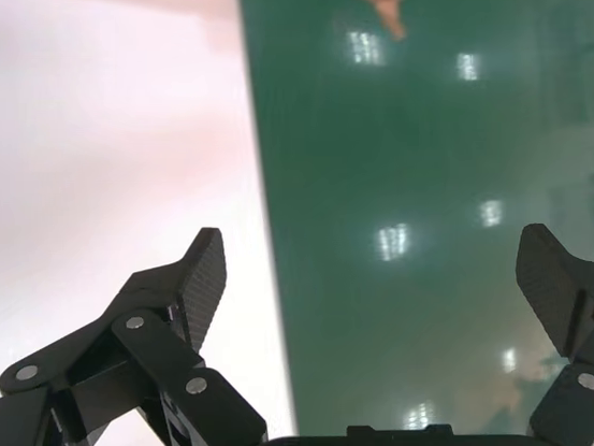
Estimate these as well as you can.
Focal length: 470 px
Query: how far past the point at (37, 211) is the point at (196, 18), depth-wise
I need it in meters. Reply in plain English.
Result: The gap is 0.075 metres.
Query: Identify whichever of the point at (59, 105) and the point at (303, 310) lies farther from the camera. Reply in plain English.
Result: I'd go with the point at (303, 310).
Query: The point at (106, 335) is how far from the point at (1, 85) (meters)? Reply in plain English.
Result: My estimate is 0.259 metres.
